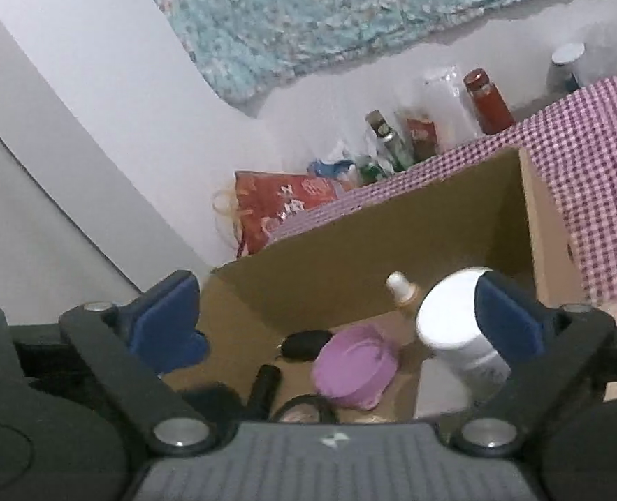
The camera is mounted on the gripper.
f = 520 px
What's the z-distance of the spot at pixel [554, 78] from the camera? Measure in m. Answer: Approx. 1.492 meters.
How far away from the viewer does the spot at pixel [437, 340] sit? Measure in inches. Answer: Approx. 11.7 inches.
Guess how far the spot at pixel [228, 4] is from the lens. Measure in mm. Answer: Approx. 1544 millimeters.
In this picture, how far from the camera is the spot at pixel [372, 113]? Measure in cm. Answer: Approx. 163.3 centimeters.
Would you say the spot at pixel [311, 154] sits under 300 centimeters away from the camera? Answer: Yes.
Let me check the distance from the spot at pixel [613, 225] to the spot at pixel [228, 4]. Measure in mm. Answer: Approx. 1478 millimeters.
